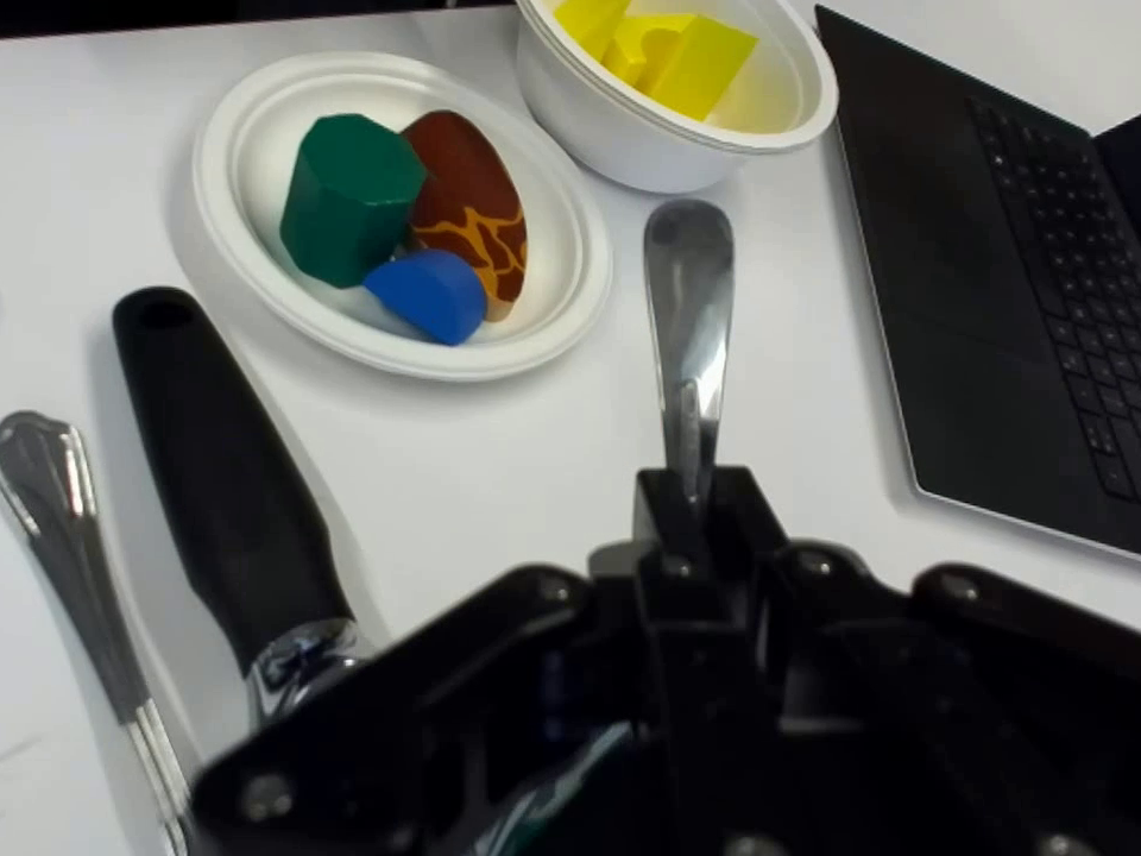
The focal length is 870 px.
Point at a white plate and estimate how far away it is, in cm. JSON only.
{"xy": [386, 87], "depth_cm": 34.2}
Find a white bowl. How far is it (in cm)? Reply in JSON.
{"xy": [666, 152], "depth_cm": 34.9}
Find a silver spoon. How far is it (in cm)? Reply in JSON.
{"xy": [687, 239], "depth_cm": 17.8}
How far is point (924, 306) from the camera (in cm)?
42.0
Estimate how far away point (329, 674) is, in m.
0.198
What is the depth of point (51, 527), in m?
0.221
